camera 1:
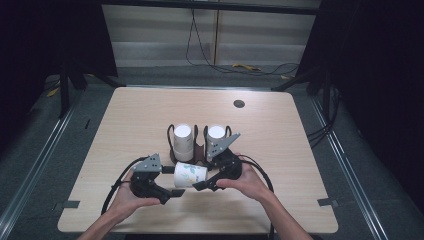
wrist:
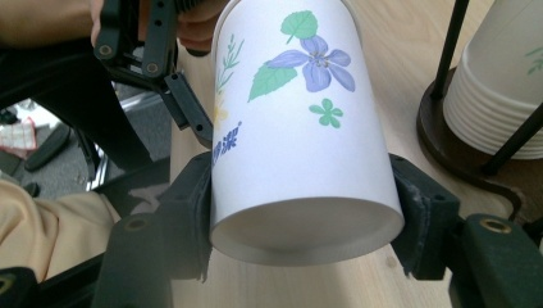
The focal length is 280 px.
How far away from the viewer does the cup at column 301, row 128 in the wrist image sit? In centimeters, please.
5.9 cm
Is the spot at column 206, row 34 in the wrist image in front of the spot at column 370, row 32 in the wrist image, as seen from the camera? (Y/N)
Y
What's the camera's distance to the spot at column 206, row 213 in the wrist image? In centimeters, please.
6.9 cm
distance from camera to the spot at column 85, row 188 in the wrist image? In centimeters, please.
116.6 cm
